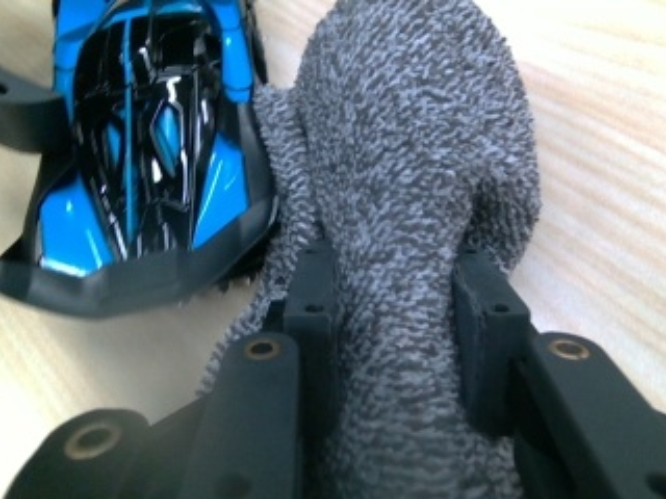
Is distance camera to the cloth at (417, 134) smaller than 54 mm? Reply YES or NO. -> NO
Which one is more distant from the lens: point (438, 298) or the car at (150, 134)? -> the car at (150, 134)
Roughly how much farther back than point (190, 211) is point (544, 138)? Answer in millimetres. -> 29 mm
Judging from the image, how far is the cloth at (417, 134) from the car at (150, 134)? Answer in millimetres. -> 74 mm
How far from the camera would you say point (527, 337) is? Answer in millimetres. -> 64 mm
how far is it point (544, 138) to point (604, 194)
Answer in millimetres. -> 25 mm
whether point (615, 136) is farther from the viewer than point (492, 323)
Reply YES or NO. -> YES
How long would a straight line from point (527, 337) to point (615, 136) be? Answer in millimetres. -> 104 mm
